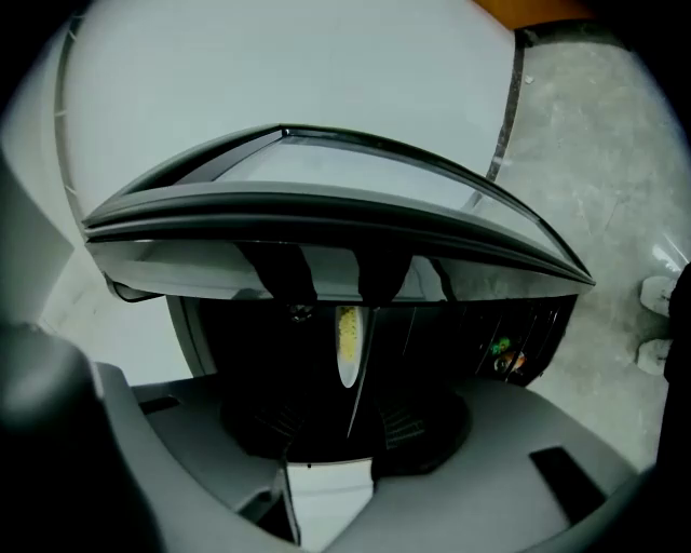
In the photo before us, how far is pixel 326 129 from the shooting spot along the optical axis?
28.8 centimetres
